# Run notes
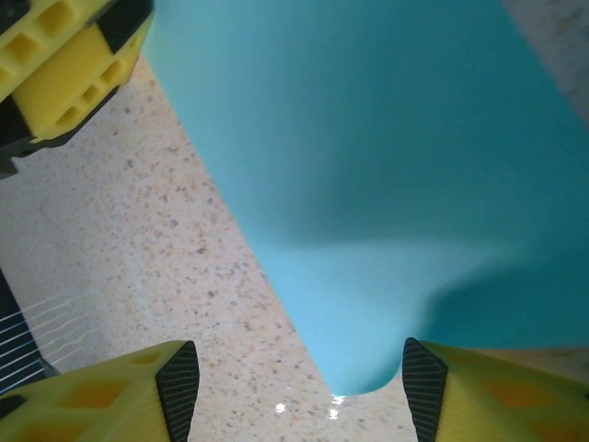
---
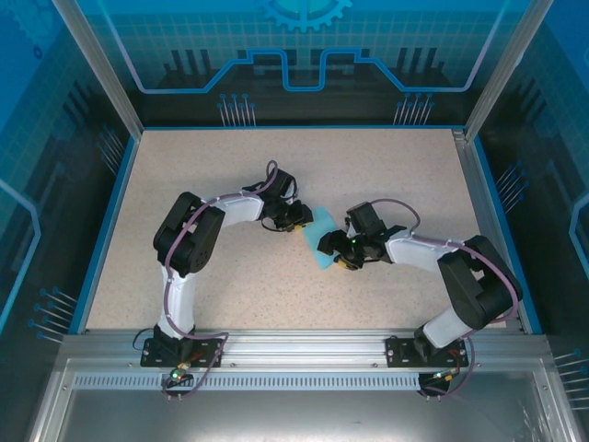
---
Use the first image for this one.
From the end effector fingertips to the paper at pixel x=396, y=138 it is 6.0 cm.
